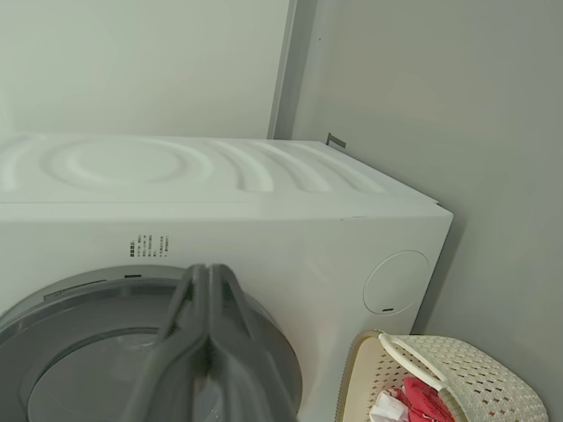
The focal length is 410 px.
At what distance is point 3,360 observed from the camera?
396mm

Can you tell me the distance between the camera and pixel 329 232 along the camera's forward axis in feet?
1.70

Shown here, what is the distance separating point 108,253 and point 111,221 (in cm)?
4.1

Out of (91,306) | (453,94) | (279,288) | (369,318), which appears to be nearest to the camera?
(91,306)

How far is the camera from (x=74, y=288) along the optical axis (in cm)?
41.9

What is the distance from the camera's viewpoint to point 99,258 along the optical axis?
1.454 feet

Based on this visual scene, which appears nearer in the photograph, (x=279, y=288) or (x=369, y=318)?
(x=279, y=288)

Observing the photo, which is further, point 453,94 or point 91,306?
point 453,94

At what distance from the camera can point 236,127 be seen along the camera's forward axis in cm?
104.5

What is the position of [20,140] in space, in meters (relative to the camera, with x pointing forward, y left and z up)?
(0.674, 0.467, 0.134)

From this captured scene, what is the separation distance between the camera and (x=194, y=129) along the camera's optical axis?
1.01 meters

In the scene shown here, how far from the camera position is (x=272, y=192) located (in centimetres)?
59.0

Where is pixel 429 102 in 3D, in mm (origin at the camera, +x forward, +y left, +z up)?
(730, -226, 169)

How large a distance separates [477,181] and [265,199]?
31.2 cm

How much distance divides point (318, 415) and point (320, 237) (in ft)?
1.03

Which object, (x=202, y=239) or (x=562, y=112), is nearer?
(x=202, y=239)

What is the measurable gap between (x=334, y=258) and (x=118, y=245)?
0.877 feet

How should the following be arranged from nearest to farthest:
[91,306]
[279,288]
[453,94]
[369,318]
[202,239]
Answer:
[91,306] < [202,239] < [279,288] < [369,318] < [453,94]

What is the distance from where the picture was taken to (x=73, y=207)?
43.2 centimetres

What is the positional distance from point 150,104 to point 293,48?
35.4cm

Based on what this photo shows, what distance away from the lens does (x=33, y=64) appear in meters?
0.84

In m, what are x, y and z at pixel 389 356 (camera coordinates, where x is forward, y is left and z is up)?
(0.574, -0.147, -0.199)

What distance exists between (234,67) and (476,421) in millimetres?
844
